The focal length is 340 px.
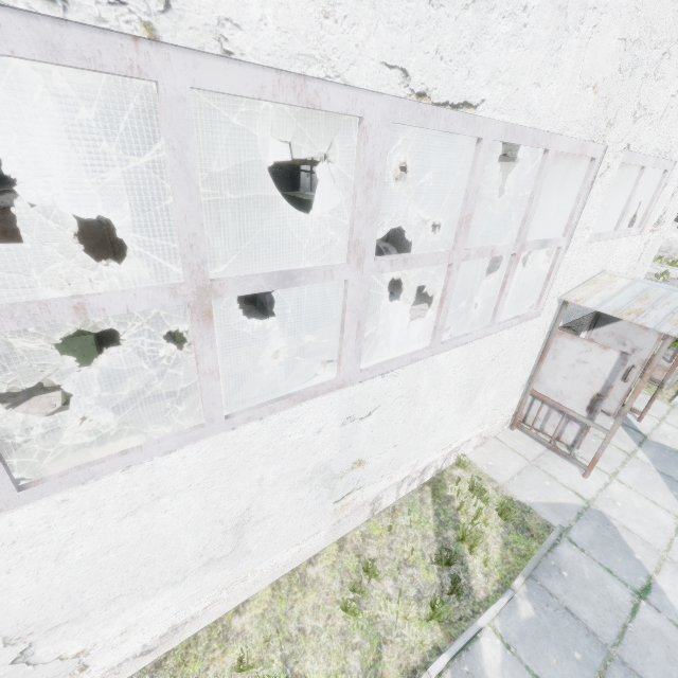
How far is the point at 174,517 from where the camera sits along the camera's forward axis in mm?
2883

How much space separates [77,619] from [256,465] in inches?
70.0

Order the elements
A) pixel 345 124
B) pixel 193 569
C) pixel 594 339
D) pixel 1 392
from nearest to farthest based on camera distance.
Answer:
pixel 193 569 → pixel 1 392 → pixel 594 339 → pixel 345 124

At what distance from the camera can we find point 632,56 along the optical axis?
3.95 meters

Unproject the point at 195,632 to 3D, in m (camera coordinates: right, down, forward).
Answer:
(-1.60, 3.28, 3.79)

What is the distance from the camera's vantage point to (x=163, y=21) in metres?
1.56

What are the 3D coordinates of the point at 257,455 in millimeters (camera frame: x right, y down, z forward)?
(-753, 1078, 3150)

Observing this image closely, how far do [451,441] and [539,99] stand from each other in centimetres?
475

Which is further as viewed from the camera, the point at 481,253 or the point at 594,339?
the point at 594,339

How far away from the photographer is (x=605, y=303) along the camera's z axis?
17.9ft

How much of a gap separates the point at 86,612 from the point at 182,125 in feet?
12.2

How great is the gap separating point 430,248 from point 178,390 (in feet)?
34.1

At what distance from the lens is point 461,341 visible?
4.54 metres

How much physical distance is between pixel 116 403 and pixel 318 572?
5154 millimetres

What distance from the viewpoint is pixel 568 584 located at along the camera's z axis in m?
4.54

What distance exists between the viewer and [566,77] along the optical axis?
341cm

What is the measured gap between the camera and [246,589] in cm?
401

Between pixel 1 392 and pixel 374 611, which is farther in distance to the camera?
pixel 1 392

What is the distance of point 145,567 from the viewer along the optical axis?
2.94 m

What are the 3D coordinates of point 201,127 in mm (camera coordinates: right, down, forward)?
(-6899, -10628, 17047)

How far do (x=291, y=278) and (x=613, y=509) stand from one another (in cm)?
667

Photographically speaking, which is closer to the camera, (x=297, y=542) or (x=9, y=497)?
(x=9, y=497)

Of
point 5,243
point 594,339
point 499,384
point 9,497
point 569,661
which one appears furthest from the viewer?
point 594,339
